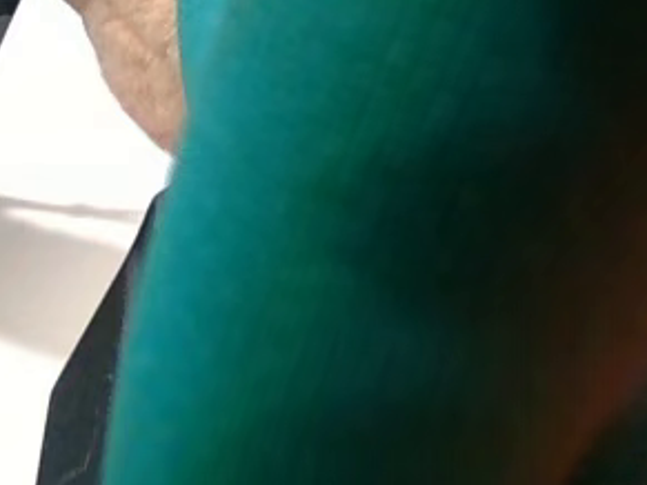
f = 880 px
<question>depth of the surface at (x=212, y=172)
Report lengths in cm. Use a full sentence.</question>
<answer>Seen from the camera, the surface at (x=212, y=172) lies at a depth of 6 cm.</answer>
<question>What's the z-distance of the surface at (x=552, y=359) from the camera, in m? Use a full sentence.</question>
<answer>Looking through the camera, the surface at (x=552, y=359) is about 0.07 m away.</answer>
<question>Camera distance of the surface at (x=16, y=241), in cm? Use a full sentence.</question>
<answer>The z-distance from the camera to the surface at (x=16, y=241) is 37 cm.</answer>
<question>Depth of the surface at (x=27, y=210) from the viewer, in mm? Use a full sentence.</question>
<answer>The estimated depth of the surface at (x=27, y=210) from the camera is 386 mm.</answer>
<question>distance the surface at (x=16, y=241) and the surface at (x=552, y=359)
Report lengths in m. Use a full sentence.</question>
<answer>The distance separating the surface at (x=16, y=241) and the surface at (x=552, y=359) is roughly 0.34 m.</answer>
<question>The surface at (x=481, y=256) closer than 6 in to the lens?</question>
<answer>Yes</answer>
